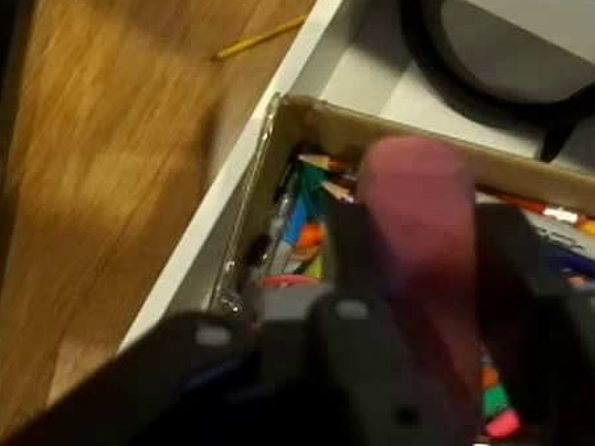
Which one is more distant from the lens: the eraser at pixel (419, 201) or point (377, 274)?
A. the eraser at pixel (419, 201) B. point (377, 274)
A. the eraser at pixel (419, 201)
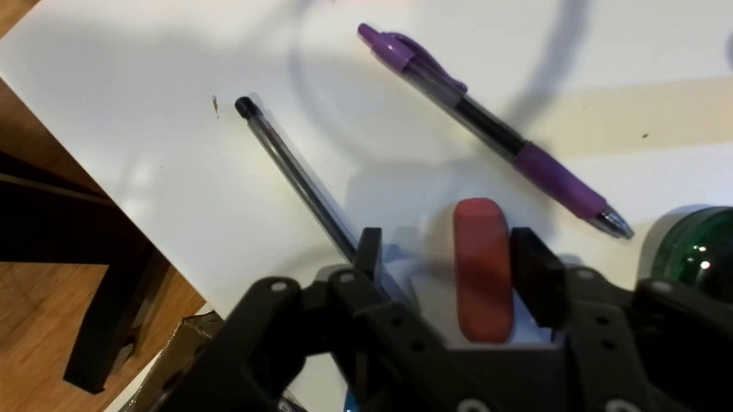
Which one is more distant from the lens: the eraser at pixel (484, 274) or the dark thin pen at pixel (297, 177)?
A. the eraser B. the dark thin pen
B. the dark thin pen
